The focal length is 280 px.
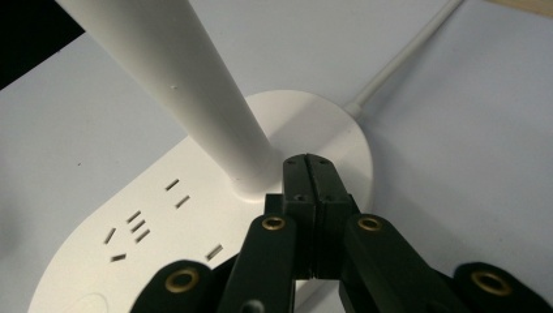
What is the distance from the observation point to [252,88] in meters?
0.21

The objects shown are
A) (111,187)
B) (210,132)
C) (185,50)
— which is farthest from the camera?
(111,187)

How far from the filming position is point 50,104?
275 millimetres

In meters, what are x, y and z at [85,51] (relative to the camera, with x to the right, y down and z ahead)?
(-0.209, -0.115, 0.308)

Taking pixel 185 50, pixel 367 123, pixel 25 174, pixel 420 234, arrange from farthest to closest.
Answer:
pixel 25 174 > pixel 367 123 > pixel 420 234 > pixel 185 50

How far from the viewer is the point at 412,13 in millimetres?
200

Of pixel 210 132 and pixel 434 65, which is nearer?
pixel 210 132

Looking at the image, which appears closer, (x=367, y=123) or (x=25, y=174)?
(x=367, y=123)

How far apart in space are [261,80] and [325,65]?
0.155 ft

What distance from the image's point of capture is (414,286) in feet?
0.16

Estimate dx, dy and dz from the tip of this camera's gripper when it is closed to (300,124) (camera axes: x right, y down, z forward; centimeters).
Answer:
(0.3, -2.2, 2.9)

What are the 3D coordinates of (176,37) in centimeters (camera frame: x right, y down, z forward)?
(-2.2, -2.7, 6.3)

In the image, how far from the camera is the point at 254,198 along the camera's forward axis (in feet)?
0.42

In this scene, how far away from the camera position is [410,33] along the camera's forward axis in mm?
192

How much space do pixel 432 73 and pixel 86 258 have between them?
21.5 centimetres

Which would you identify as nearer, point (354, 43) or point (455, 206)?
point (455, 206)

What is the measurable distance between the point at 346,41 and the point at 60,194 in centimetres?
23.9

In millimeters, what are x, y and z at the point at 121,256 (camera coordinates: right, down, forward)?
(-73, 47, 133)

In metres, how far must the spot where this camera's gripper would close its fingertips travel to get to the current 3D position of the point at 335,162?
0.02

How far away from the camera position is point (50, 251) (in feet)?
0.61

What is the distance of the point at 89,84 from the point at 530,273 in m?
0.35

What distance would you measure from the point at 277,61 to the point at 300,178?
151 mm

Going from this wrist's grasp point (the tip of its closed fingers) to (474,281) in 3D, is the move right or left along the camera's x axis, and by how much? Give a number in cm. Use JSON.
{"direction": "right", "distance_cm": 2.9}

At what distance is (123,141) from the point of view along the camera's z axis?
0.716 ft

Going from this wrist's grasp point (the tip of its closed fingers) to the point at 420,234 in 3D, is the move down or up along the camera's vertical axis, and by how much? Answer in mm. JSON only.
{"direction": "down", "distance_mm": 30}

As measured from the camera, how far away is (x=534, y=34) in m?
0.17

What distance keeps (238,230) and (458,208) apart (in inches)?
4.03
